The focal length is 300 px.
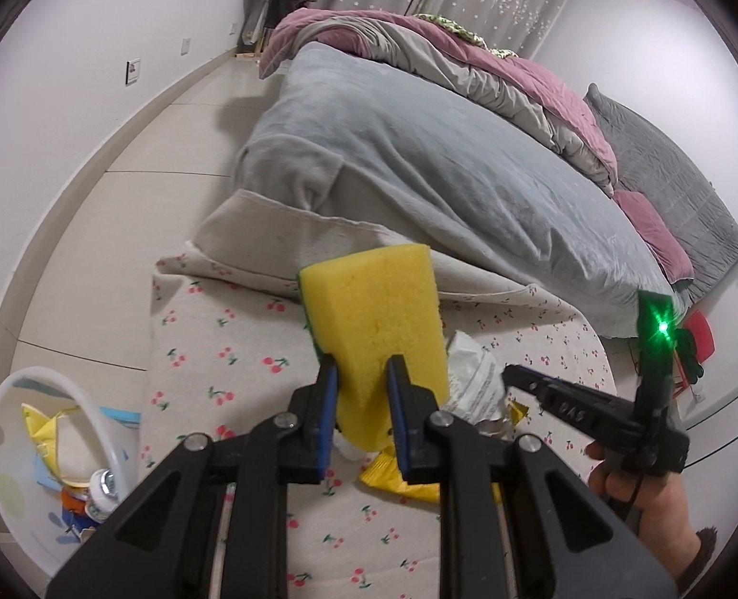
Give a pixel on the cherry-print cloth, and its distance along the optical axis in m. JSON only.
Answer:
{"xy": [221, 364], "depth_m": 0.180}

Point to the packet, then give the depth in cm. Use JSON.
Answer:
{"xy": [470, 374], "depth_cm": 22.4}

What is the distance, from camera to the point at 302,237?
0.182 meters

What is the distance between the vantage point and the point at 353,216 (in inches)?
7.50

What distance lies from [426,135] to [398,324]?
0.168 m

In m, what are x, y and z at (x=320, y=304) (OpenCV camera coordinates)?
(-0.018, 0.002, 0.110)

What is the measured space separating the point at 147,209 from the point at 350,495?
0.770 m

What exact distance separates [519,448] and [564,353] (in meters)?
0.339

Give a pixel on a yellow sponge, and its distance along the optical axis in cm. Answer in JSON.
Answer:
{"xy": [379, 307], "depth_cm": 11.9}

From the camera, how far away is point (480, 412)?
0.689 feet

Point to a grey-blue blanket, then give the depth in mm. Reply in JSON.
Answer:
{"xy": [446, 173], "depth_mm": 211}

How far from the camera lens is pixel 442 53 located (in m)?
0.669

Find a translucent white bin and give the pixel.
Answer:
[104,421]

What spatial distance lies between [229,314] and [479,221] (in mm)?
215

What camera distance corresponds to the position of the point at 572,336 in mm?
347

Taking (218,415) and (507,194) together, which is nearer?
(218,415)

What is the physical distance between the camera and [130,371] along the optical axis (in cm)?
38.3

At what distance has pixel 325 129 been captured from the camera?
0.170 meters

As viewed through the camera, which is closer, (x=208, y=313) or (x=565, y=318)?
(x=208, y=313)

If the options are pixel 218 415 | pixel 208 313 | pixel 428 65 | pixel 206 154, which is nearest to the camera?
pixel 218 415

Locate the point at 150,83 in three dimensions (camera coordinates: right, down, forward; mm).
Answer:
(-818, -808, 641)

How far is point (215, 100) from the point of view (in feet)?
3.255
